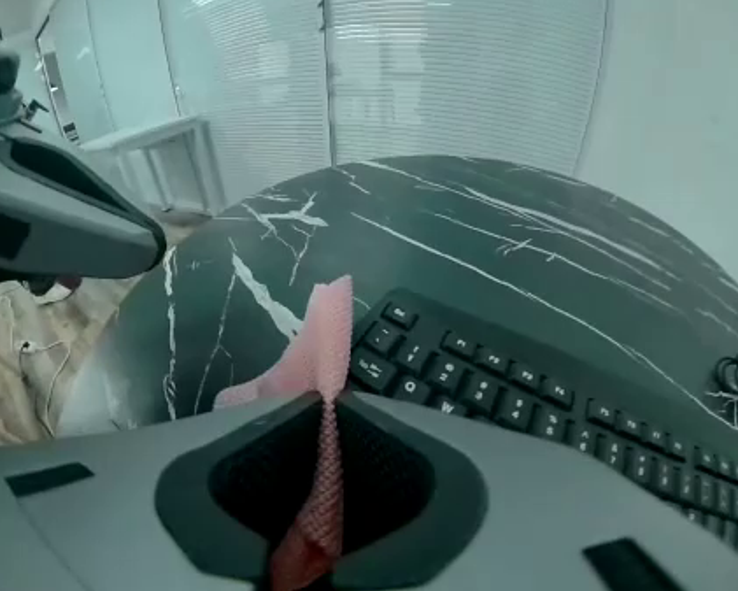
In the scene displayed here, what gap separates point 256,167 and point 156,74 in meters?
0.990

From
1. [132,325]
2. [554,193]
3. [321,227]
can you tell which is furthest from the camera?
[554,193]

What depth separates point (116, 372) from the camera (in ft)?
0.439

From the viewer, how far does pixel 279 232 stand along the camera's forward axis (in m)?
0.261

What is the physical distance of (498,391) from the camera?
4.91 inches

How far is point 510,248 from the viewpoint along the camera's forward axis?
25.3 centimetres

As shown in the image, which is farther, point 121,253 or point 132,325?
point 132,325

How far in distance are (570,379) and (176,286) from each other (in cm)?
29.1

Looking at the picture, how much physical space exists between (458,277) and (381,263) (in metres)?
0.066

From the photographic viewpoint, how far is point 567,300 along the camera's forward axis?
0.202 metres

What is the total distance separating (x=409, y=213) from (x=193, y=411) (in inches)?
10.90

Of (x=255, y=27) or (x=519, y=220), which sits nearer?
(x=519, y=220)

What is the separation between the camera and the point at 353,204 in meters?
0.310

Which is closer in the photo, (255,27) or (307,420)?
(307,420)

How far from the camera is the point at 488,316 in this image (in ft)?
0.623

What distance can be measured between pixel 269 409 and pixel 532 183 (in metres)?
0.491

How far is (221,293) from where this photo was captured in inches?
7.63

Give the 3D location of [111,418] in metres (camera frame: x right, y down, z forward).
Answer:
(-0.152, 0.081, 0.113)

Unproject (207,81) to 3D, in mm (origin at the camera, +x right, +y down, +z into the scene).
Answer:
(-864, -1159, 1003)

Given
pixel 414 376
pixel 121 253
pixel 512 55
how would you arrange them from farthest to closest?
pixel 512 55
pixel 414 376
pixel 121 253

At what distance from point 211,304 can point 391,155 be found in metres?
1.122

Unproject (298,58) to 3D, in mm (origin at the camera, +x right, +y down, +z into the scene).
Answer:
(-284, -1029, 859)

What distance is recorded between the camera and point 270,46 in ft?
2.735
